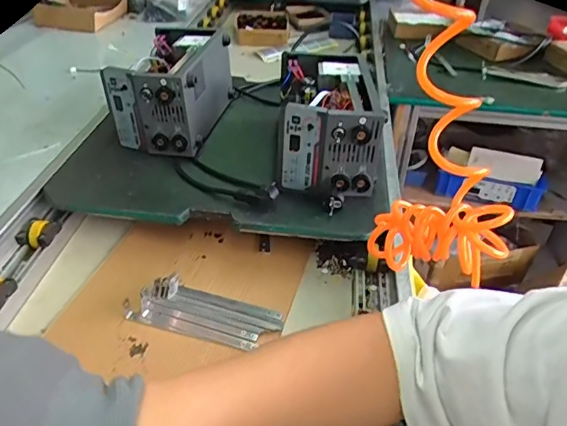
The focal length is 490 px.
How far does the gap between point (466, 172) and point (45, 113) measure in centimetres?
90.1

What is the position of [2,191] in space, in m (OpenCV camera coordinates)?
(-0.472, -0.036, 0.829)

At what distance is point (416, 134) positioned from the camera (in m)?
1.328

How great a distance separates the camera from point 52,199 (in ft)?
2.731

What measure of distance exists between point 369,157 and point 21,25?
125.1cm

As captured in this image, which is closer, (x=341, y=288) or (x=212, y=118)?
(x=341, y=288)

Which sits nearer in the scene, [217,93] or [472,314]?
[472,314]

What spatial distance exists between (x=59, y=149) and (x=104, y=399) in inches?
31.05

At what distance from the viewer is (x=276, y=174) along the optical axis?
859 mm

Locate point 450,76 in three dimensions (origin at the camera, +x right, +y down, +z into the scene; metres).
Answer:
(0.462, -0.379, 1.365)

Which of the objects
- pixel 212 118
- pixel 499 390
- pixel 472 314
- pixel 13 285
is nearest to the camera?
pixel 499 390

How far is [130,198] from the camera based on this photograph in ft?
2.711

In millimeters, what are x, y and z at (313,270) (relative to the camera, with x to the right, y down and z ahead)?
(50, 96, 826)

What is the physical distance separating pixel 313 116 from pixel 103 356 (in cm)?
46.2

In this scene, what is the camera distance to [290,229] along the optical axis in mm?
781

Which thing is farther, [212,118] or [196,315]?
[212,118]

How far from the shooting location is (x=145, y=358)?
68.4 cm

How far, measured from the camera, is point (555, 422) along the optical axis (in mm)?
258

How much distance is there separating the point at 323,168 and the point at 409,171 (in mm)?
743

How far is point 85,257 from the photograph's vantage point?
842mm

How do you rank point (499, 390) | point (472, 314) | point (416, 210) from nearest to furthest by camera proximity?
point (499, 390), point (472, 314), point (416, 210)

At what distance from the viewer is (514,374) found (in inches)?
10.83

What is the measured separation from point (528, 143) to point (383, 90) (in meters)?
0.556
